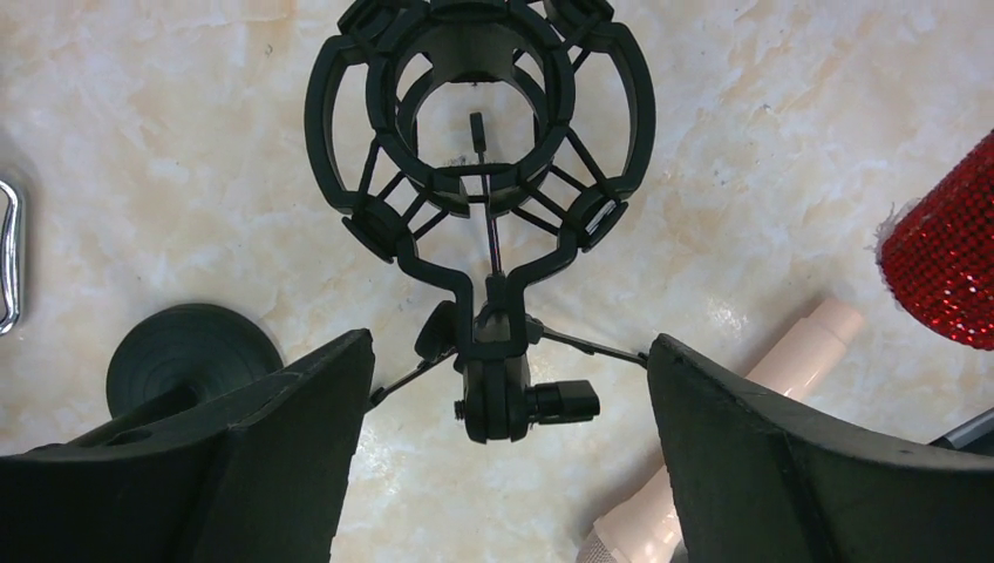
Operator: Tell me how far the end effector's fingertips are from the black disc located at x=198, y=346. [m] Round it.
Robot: Roughly 0.25 m
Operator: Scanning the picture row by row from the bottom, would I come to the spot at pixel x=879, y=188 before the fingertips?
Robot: No
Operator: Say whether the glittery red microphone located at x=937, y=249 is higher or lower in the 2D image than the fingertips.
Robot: Higher
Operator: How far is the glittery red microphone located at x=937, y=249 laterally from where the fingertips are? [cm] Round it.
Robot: 9 cm to the right
